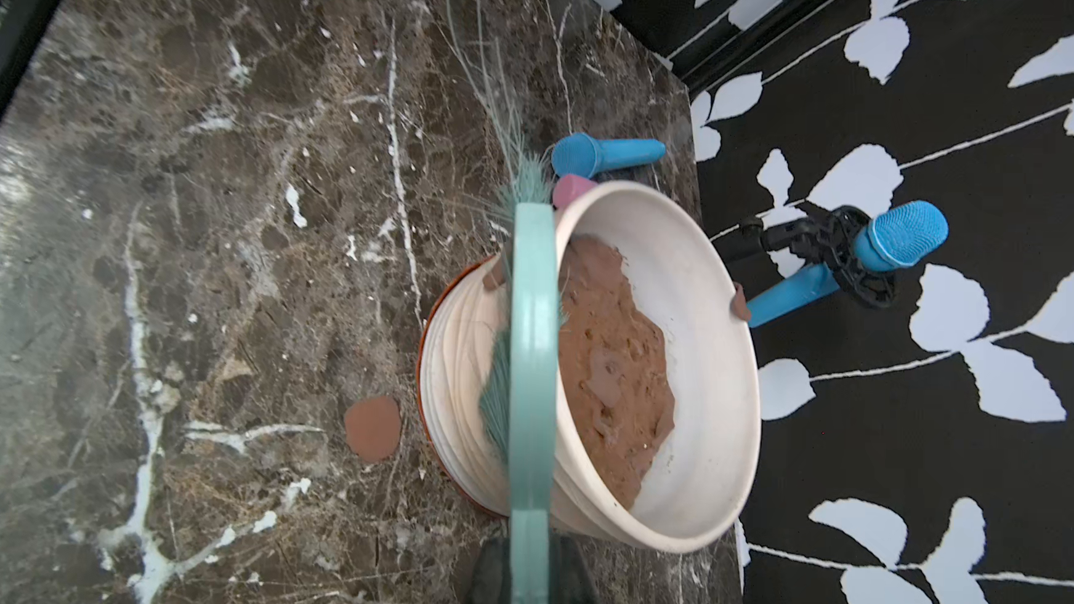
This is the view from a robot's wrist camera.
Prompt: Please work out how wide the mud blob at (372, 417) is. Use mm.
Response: 37

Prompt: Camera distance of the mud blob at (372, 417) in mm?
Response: 295

